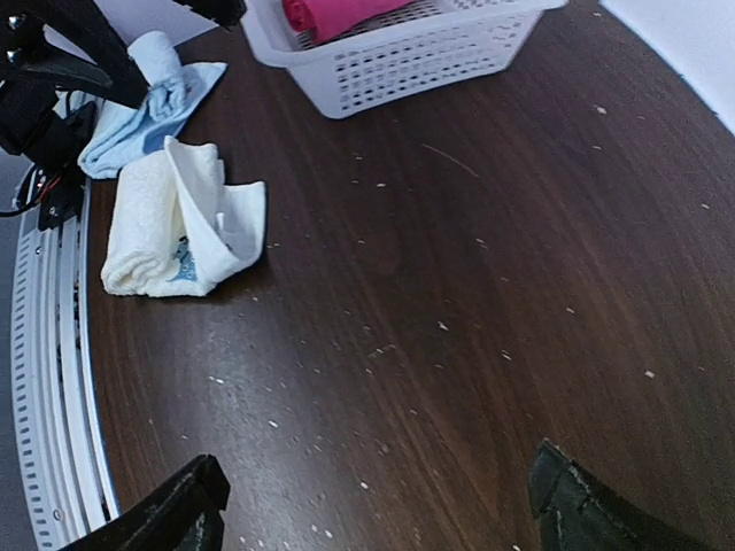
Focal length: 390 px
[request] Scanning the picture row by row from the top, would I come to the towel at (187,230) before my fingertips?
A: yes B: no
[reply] A
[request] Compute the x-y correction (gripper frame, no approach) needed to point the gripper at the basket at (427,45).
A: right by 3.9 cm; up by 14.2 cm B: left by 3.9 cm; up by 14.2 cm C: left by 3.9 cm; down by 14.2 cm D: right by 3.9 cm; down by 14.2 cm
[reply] A
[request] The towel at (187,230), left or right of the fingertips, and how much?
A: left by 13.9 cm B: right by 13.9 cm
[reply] A
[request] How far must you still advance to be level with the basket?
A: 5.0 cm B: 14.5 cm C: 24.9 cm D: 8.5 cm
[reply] C
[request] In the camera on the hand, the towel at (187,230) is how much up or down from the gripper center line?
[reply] up by 1.0 cm
